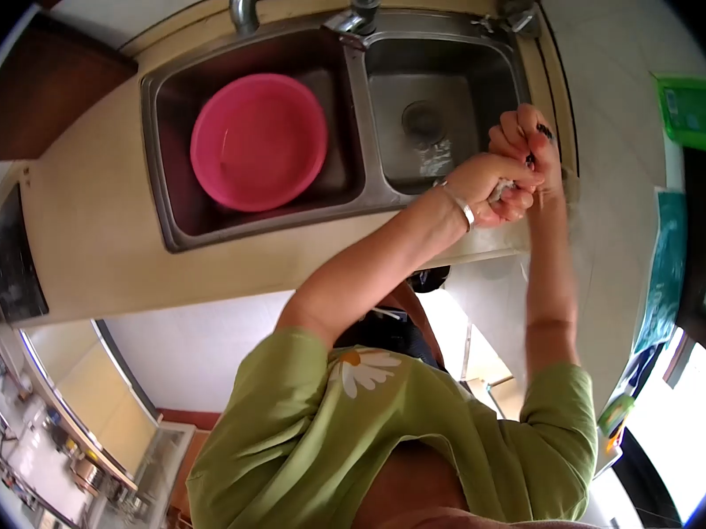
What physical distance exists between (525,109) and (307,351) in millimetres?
309

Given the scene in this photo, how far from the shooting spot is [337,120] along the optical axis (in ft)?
1.836

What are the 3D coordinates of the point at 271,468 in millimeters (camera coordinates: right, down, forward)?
(-48, 122, 123)

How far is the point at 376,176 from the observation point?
425 mm

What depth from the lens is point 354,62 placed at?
1.176 feet

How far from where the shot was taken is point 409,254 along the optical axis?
0.254 m

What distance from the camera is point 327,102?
0.547m

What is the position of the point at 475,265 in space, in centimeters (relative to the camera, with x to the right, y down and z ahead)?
(49.5, 0.1, 101.9)

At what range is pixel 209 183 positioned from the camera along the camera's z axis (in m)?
0.501

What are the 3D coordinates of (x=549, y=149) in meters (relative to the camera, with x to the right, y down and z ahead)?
(0.189, -0.113, 0.193)

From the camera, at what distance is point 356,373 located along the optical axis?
253 millimetres

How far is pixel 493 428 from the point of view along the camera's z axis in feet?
0.642

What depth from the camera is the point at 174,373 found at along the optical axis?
1479 millimetres
